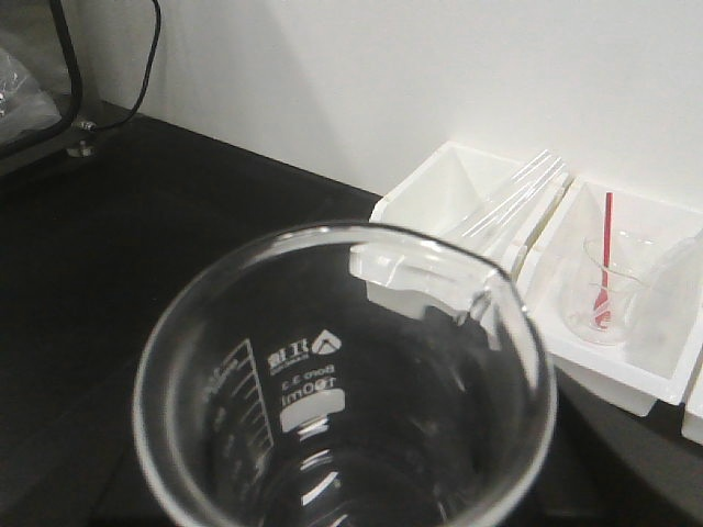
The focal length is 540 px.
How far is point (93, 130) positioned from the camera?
0.842m

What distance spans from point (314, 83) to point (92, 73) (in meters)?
0.341

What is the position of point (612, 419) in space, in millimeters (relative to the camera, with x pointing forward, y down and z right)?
(88, 28, 42)

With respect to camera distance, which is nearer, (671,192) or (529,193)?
(671,192)

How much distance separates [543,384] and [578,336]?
0.539m

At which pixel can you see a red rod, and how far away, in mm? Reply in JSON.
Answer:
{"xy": [603, 291], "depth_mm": 599}

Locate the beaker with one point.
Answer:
(287, 388)

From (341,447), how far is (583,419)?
5.3 centimetres

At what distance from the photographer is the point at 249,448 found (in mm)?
110

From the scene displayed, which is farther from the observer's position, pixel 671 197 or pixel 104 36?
pixel 104 36

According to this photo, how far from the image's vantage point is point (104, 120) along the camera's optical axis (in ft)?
2.886

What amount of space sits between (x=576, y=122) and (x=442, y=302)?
1.916 ft

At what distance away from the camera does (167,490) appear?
77 mm

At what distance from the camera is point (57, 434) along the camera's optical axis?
48.7 centimetres

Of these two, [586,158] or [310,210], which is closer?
[586,158]

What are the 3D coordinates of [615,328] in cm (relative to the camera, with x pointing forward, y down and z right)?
(59.0, 8.8, 28.4)

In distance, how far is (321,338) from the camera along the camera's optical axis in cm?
11.5

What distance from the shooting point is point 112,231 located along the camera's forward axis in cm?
73.1

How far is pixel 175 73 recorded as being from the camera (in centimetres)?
92.4
